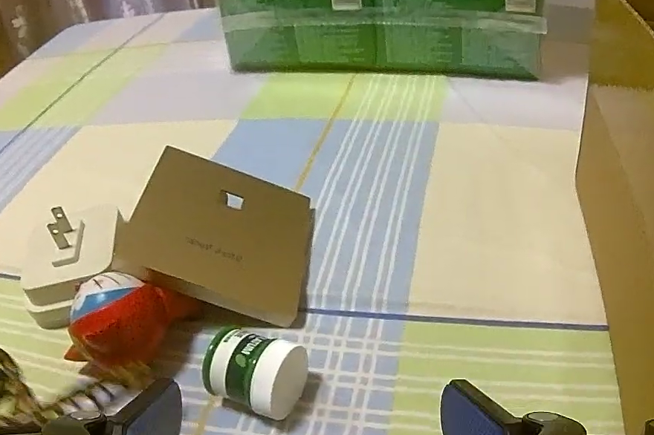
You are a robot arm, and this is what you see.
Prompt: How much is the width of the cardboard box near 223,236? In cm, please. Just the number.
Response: 8.8

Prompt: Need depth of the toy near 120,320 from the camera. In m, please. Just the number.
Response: 0.221

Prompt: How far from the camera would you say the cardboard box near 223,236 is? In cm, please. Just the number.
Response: 26.6

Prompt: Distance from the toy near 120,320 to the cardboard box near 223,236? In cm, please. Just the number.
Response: 6.9

